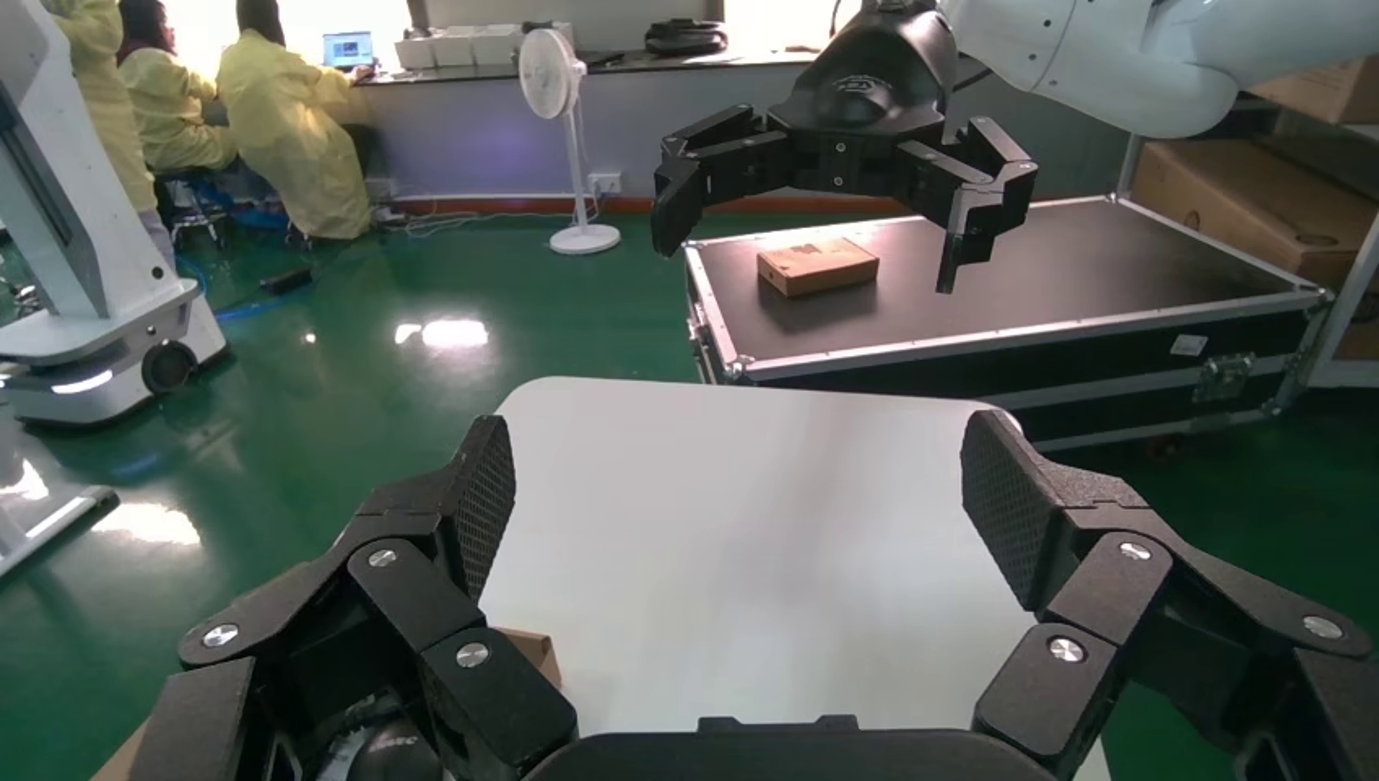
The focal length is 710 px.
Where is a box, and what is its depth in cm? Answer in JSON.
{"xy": [812, 267], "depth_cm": 168.4}
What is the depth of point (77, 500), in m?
1.907
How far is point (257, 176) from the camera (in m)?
3.748
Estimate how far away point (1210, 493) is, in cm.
178.5
